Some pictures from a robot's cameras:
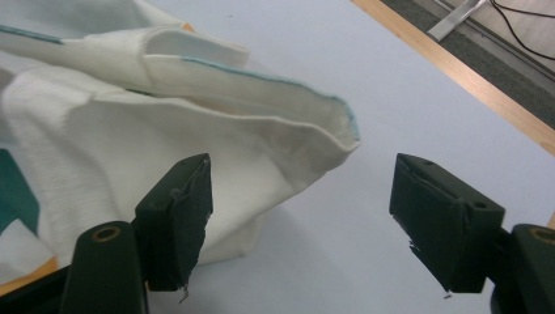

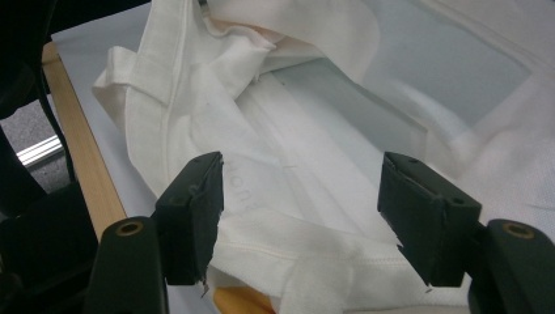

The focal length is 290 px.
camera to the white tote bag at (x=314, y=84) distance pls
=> 0.301m.
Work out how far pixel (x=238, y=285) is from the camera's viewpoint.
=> Pixel (x=238, y=285) sits about 0.175m away.
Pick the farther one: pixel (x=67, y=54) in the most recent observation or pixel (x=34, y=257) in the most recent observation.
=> Looks like pixel (x=67, y=54) in the most recent observation.
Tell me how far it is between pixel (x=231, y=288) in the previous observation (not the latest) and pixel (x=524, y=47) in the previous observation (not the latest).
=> I get 1.737m.
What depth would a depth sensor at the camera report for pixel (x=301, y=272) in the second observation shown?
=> 0.121m, roughly.
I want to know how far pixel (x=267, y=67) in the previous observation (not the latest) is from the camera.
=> The camera is 0.283m from pixel (x=267, y=67) in the previous observation (not the latest).
